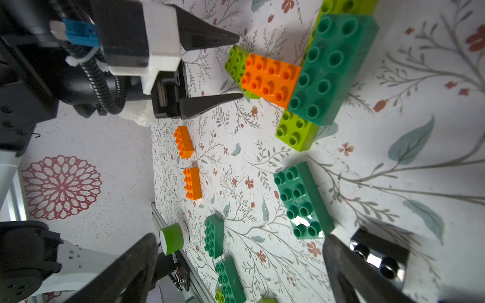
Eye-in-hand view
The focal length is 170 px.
Side to side, the width of the loose dark green brick at pixel (302, 199) is about 3.5 cm.
distance from the black brick at pixel (378, 257) to the loose dark green brick at pixel (302, 199) is roughly 6.2 cm
The range from the camera to the black brick at pixel (378, 257) is 12.0 cm.
